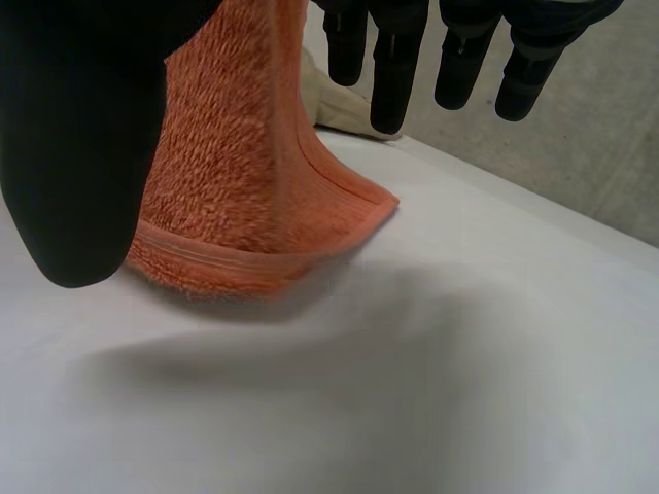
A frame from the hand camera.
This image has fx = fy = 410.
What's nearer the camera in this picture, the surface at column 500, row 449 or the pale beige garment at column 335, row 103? the surface at column 500, row 449
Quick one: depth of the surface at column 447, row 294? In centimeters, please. approximately 21.8 cm
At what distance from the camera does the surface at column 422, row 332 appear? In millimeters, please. approximately 180 mm
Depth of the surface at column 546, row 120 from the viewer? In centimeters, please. approximately 58.7 cm
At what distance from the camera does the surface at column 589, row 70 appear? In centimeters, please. approximately 54.0 cm
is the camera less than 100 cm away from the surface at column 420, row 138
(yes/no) yes
